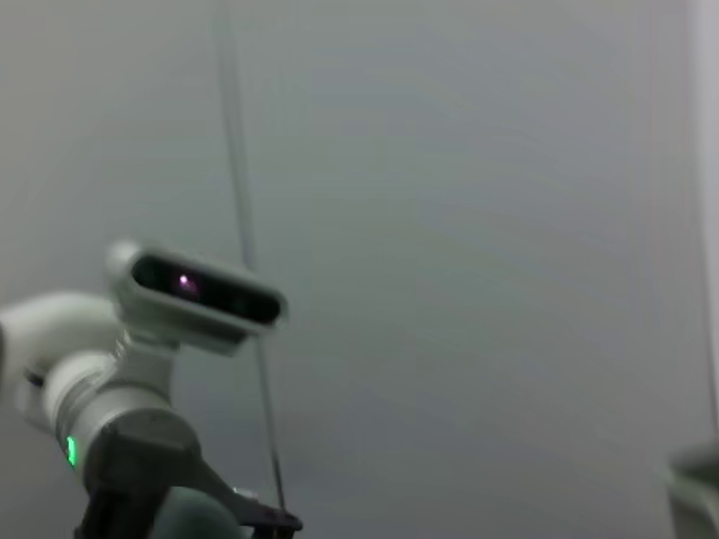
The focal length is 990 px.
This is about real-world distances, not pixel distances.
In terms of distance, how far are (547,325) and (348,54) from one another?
0.890ft

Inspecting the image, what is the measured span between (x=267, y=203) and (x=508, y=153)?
0.200 metres

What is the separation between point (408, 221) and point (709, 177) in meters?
0.258

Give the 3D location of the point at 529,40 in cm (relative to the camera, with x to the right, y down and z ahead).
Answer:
(13.4, -18.1, 79.9)

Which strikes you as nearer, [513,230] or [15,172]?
[15,172]

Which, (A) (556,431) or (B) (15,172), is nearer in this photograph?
(B) (15,172)

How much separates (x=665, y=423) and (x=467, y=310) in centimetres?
21.0

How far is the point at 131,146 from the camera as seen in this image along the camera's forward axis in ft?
2.338

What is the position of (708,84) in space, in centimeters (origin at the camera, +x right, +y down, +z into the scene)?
(28.0, -14.9, 82.3)

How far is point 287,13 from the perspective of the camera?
739mm

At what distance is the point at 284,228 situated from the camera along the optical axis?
749mm

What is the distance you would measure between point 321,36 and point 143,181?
17.2 centimetres

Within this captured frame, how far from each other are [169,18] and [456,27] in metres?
0.220

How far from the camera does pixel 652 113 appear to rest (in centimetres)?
83.5

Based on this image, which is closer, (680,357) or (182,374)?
(182,374)

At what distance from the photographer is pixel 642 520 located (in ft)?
2.810

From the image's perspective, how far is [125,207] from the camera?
2.342 feet

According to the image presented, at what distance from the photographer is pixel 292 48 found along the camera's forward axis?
743mm

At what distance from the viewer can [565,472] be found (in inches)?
32.72

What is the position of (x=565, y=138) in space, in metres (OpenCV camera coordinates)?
(0.166, -0.105, 0.814)

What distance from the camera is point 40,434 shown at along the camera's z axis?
0.707 metres
